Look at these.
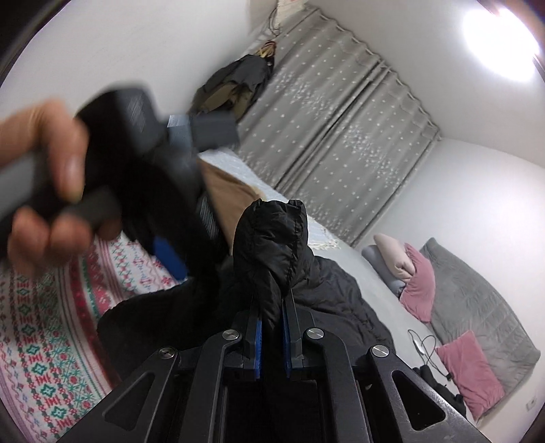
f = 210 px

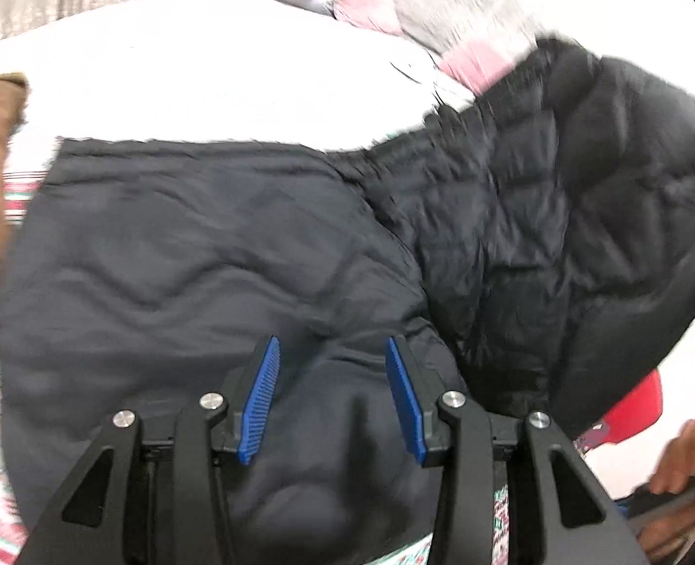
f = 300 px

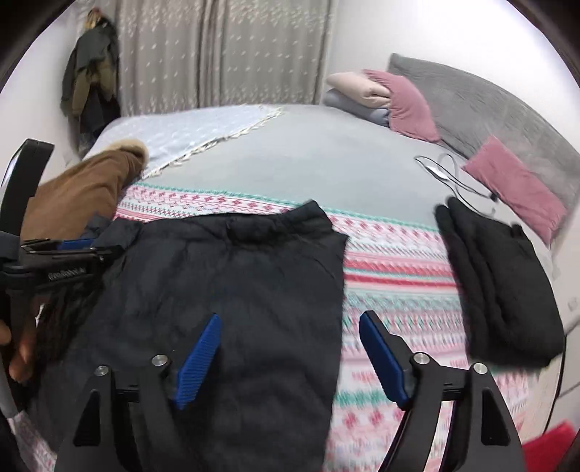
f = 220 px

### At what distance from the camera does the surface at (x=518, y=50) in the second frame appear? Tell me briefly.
Somewhere near 1.03 m.

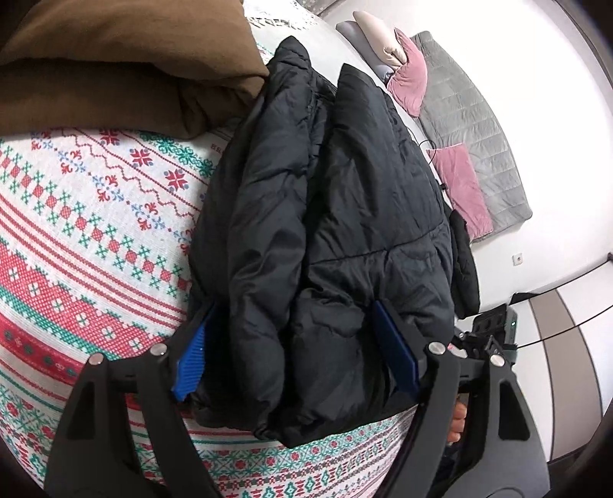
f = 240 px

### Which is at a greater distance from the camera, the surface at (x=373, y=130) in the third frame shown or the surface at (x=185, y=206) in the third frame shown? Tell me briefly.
The surface at (x=373, y=130) in the third frame shown.

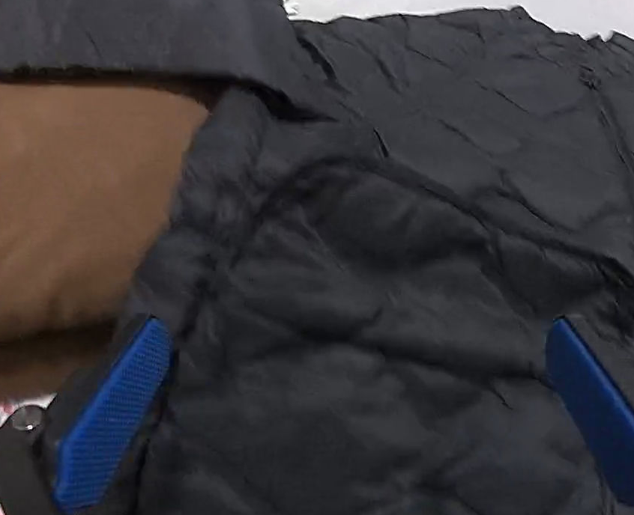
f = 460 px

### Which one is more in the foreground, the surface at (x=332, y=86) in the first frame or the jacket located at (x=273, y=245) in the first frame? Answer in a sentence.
The jacket located at (x=273, y=245) in the first frame is closer to the camera.

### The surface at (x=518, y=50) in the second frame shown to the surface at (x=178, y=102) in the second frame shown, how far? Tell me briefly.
About 1.64 m apart.

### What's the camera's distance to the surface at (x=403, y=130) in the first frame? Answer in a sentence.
It's 2.17 m away.

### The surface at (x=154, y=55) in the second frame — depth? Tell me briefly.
About 0.35 m.

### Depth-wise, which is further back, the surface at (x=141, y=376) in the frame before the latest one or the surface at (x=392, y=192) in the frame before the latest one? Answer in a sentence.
That would be the surface at (x=392, y=192) in the frame before the latest one.

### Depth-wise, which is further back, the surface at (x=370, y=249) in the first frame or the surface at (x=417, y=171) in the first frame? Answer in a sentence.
It would be the surface at (x=417, y=171) in the first frame.

